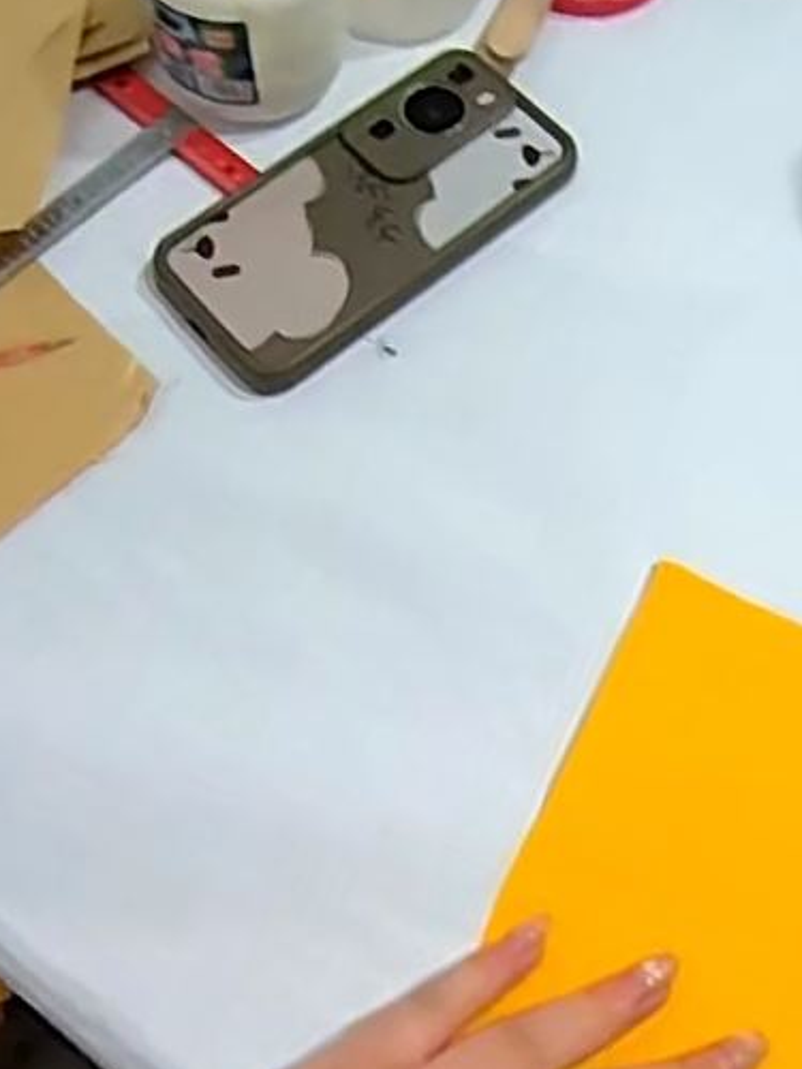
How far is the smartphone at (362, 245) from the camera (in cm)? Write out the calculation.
Opposite edges: (194, 339), (524, 94)
Real size across the line of sight: about 15.9 cm
Size in pixels = sqrt((524 - 194)^2 + (339 - 94)^2) = 411 px
Focal length: about 1240 px
Depth = focal length * real size / size in pixels = 1240 * 15.9 / 411 = 48.0 cm
